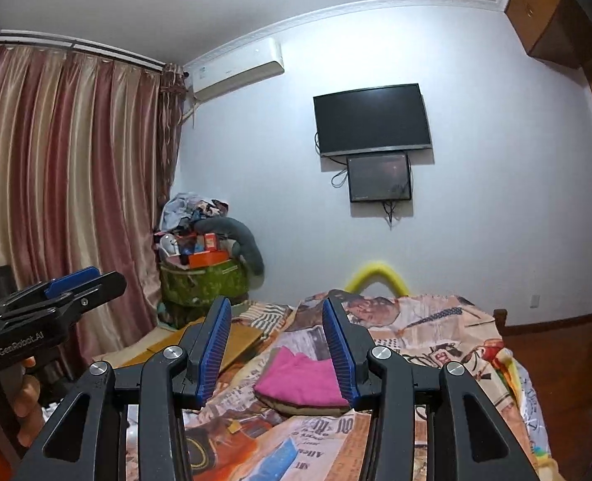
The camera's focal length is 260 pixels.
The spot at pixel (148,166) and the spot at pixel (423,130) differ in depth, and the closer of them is the spot at pixel (423,130).
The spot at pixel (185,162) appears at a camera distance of 7 feet.
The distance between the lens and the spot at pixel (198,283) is 5 feet.
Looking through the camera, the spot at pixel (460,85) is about 4 feet away.
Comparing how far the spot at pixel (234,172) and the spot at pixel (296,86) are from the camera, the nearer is the spot at pixel (296,86).
